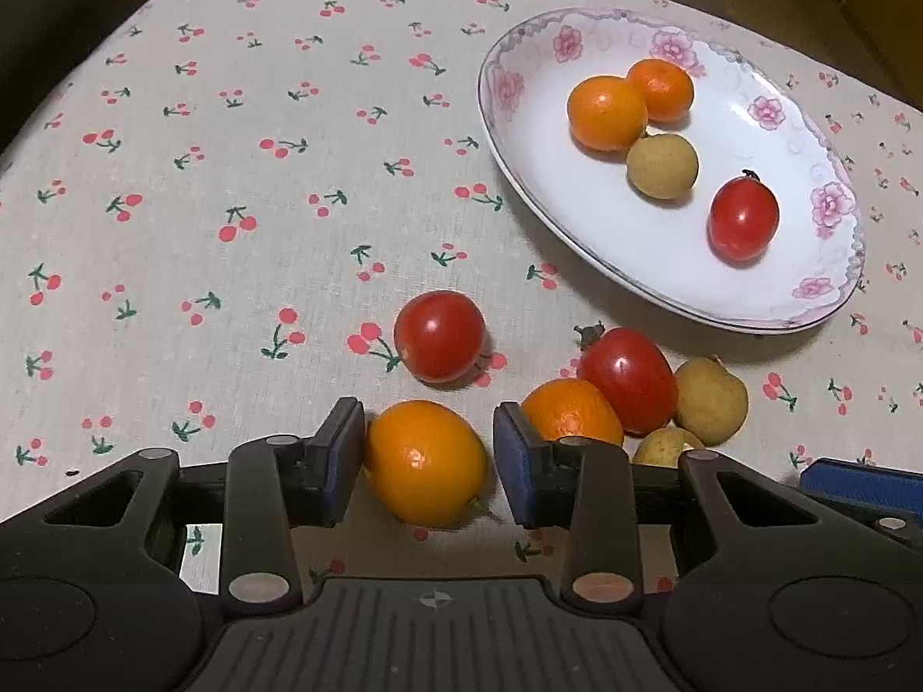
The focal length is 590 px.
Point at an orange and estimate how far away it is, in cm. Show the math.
Position in the image: (425, 460)
Endpoints: (370, 425), (472, 498)
Span in pixels = sqrt((472 - 370)**2 + (498 - 425)**2) = 125 px
Physical span ~ 3.2 cm
Distance from the camera = focal length * physical span / span in pixels = 590 * 3.2 / 125 = 15.1 cm
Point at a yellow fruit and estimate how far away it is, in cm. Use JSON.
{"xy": [711, 407], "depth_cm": 17.6}
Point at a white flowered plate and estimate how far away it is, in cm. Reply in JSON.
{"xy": [741, 125], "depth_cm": 27.4}
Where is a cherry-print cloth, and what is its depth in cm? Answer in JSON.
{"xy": [195, 252], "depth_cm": 20.0}
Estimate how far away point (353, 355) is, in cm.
19.1
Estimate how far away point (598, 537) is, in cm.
7.2
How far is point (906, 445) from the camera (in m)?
0.20
